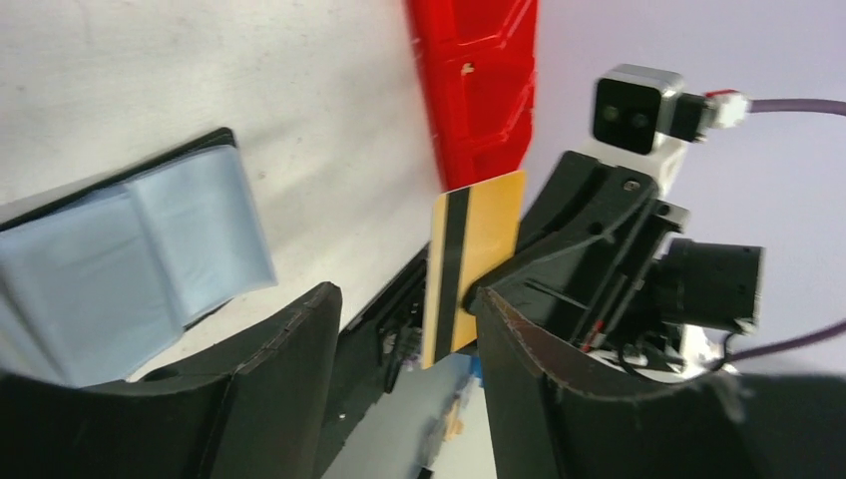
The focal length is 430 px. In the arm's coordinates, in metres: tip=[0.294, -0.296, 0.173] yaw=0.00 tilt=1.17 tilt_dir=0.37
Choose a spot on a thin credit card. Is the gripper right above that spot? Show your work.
Thin credit card: pixel (477, 210)
Spot straight below the gripper: (124, 211)
Gap right in the picture ≈ 0.043 m
Gap up in the picture ≈ 0.015 m
Picture right, in the arm's axes = (cos(yaw), sin(yaw)) = (cos(0.00), sin(0.00)) = (1.000, 0.000)
Picture up, in the arm's axes = (-sin(yaw), cos(yaw)) = (0.000, 1.000)
Move = gap right * picture right + gap up * picture up = 0.043 * (1.000, 0.000) + 0.015 * (0.000, 1.000) = (0.043, 0.015) m
Target = tip + move = (0.294, -0.296) + (0.043, 0.015) = (0.337, -0.281) m
Length of the move = sqrt(0.043^2 + 0.015^2) = 0.046 m
Lined up (within 0.02 m)? 0.046 >= 0.02, so no
